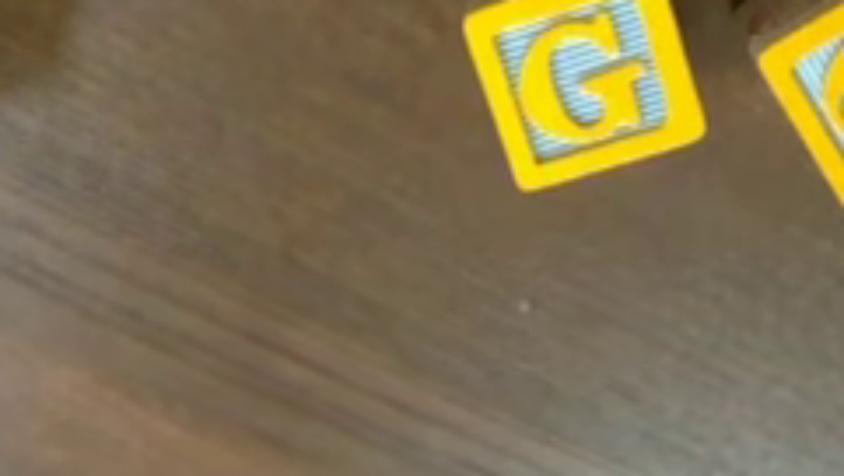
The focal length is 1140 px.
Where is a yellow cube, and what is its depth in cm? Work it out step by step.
Location: (572, 26)
Edges: (484, 94), (677, 29)
Apparent size = √((677 − 484)² + (94 − 29)²) = 204 px
True size ≈ 3.1 cm
Distance = focal length × true size / apparent size = 1140 × 3.1 / 204 = 17.3 cm
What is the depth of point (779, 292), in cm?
21.7
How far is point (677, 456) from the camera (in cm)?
23.4
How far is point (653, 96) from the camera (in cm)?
17.3
